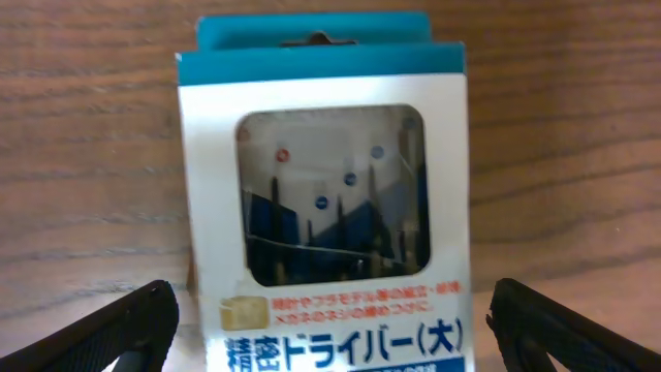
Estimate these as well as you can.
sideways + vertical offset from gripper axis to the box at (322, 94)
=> left 1 millimetre, then up 57 millimetres
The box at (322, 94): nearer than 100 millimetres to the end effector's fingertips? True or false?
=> true
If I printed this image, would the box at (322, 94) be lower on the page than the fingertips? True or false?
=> false
